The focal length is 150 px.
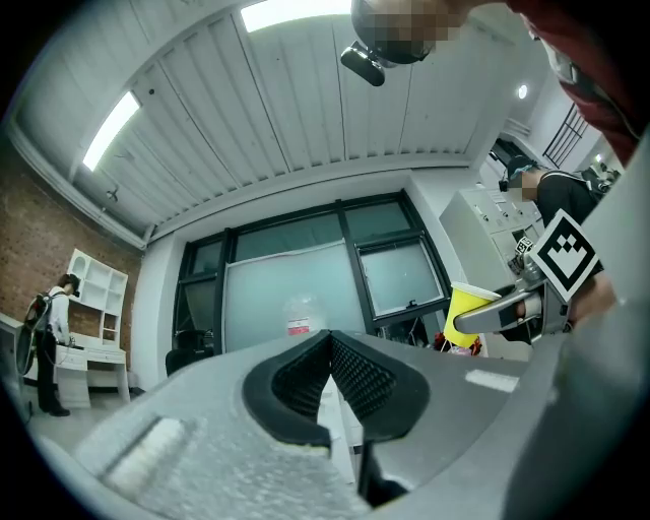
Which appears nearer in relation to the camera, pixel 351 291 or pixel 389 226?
pixel 351 291

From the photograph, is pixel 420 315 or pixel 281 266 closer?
pixel 420 315

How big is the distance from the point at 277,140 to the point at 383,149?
48.59 inches

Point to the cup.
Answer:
(470,311)

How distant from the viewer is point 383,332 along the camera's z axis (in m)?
1.37

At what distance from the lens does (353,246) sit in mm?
1610

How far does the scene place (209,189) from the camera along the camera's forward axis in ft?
5.38

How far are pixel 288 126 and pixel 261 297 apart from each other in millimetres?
1817

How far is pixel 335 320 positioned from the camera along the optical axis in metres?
1.43

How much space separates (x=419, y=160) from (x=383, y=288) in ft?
5.54

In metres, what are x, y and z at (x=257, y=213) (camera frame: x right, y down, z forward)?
(-0.913, -0.569, 1.881)

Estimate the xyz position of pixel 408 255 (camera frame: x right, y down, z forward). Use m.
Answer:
(0.905, -0.015, 1.573)

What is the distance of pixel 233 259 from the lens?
1.92 m

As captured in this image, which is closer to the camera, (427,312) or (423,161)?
(427,312)

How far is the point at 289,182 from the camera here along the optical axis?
66.80 inches

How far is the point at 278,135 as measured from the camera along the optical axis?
128.6 centimetres

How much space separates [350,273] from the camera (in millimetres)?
1595

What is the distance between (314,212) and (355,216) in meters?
0.55
